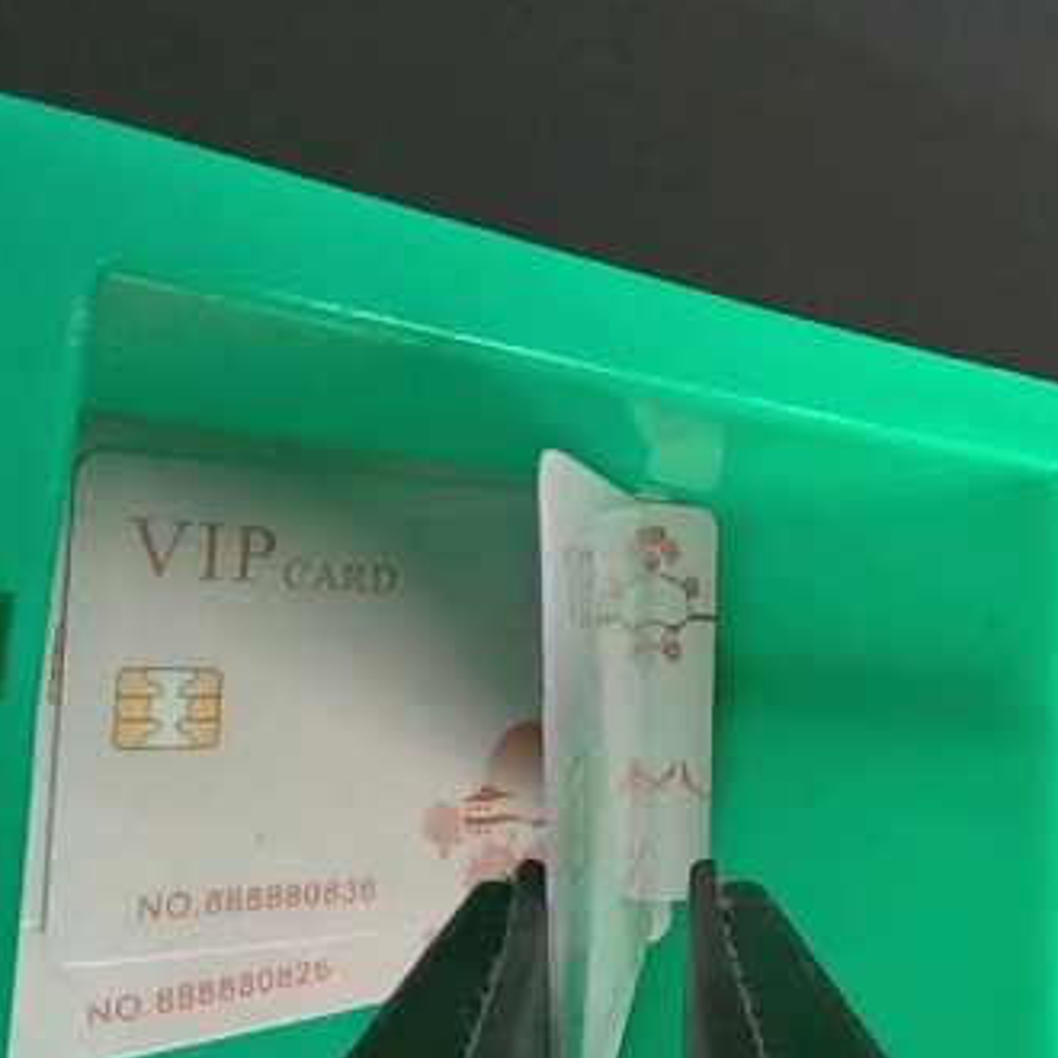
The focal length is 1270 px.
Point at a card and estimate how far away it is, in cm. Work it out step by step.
Position in the image: (299, 755)
Endpoints: (291, 456), (291, 944)
Apparent size = 944 - 456 = 488 px
Actual size ~ 5.5 cm
Distance = focal length * actual size / apparent size = 1270 * 5.5 / 488 = 14.3 cm
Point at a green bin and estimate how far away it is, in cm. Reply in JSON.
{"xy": [912, 501], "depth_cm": 14.8}
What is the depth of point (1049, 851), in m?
0.13
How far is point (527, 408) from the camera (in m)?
0.12
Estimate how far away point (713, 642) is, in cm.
17.1
